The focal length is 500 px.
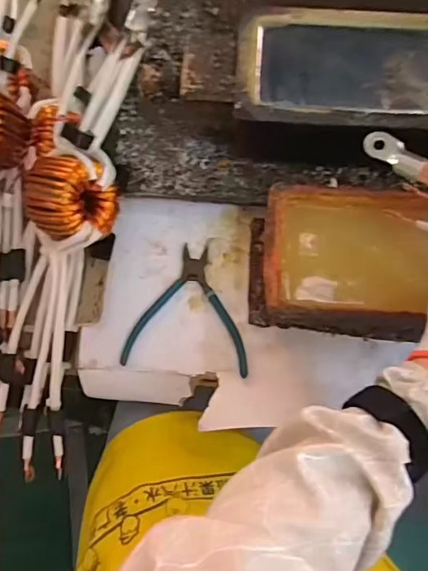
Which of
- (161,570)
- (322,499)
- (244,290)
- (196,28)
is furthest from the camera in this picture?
(196,28)

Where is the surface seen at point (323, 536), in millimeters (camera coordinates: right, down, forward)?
(56, 128, 247)

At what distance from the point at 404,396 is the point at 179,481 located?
285 mm

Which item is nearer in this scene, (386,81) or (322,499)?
(322,499)

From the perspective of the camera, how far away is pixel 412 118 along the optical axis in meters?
0.499

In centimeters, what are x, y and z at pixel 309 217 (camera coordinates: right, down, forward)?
(9.6, -6.8, 50.5)

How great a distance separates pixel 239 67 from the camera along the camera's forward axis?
0.521 metres

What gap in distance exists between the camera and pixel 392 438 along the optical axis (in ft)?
0.912

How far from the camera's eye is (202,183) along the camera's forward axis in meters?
0.572

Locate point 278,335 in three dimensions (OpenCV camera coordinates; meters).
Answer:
(0.068, 0.052, 0.520)

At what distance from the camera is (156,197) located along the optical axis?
56.6cm

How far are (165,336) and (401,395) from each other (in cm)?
27.2

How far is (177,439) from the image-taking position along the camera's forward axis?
0.531 meters

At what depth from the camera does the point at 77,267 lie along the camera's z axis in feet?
1.777

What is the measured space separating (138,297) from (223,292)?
3.55 inches

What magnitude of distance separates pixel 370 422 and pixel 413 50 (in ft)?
1.359

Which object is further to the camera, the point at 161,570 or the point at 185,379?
the point at 185,379

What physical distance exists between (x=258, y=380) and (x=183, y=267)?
0.145 metres

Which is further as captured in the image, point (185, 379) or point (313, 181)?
point (313, 181)

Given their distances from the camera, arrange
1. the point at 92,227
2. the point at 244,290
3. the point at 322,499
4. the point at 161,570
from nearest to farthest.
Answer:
the point at 161,570 < the point at 322,499 < the point at 92,227 < the point at 244,290

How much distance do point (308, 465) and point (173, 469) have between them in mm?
278

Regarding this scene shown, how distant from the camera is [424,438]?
30.2cm

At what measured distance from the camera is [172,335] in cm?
51.9
